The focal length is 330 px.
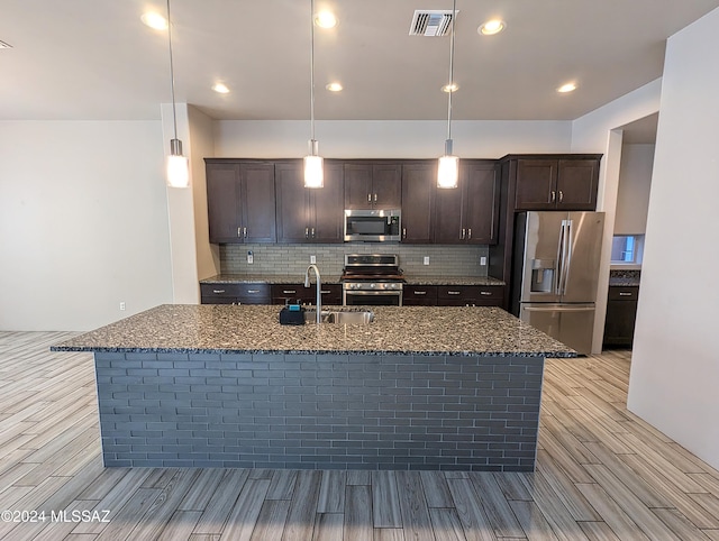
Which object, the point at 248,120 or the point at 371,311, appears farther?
the point at 248,120

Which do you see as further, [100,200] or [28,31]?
[100,200]

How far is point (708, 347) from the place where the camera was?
85.6 inches

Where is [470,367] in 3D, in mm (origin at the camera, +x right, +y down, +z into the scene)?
(663, 582, 1989)

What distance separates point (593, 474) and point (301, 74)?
3.81m

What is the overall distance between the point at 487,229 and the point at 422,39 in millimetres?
2528

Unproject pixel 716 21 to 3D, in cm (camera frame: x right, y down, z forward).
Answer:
(231, -161, 215)

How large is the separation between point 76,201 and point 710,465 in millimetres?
7074

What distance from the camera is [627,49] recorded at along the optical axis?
264cm

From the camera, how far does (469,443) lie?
206cm

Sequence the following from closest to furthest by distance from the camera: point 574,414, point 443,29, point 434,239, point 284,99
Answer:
point 443,29
point 574,414
point 284,99
point 434,239

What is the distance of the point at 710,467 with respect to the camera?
215 cm

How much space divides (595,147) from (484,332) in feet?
11.3

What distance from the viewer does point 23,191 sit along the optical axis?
4602mm

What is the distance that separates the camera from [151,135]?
4527 millimetres

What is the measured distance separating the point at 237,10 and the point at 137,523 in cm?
305

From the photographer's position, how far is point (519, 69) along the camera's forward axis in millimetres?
2961

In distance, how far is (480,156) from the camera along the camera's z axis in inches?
179

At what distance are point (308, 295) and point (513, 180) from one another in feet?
9.48

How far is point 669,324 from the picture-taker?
2.44m

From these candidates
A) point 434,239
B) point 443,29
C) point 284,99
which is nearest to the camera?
point 443,29

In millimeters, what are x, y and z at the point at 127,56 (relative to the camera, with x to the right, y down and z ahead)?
(-1926, -1777, 2758)
